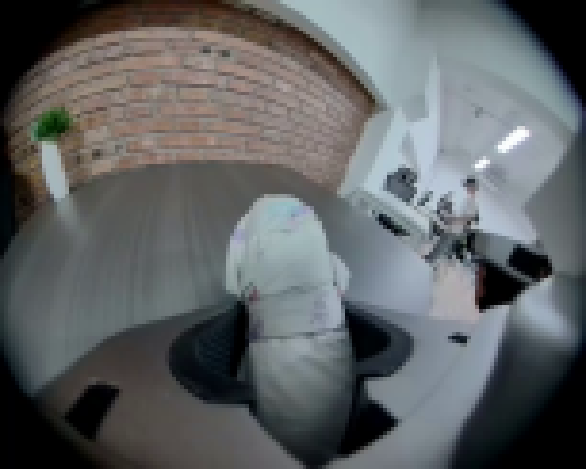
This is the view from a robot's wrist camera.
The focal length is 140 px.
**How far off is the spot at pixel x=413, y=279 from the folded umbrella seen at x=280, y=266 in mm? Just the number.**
348

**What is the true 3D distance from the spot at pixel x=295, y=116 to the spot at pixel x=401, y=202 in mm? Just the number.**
1317

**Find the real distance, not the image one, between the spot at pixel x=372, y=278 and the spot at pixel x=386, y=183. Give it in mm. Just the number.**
2275

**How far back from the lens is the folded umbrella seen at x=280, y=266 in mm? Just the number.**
95

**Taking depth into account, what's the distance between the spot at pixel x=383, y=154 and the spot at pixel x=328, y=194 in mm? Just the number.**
919

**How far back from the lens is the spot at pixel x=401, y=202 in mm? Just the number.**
1213

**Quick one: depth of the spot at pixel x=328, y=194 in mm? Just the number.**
548

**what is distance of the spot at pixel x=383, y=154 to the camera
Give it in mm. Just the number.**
960

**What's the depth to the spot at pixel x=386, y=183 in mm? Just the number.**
1849

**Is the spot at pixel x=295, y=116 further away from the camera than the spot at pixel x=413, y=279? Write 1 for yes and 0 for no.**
1

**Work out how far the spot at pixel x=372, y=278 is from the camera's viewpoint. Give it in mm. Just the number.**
229

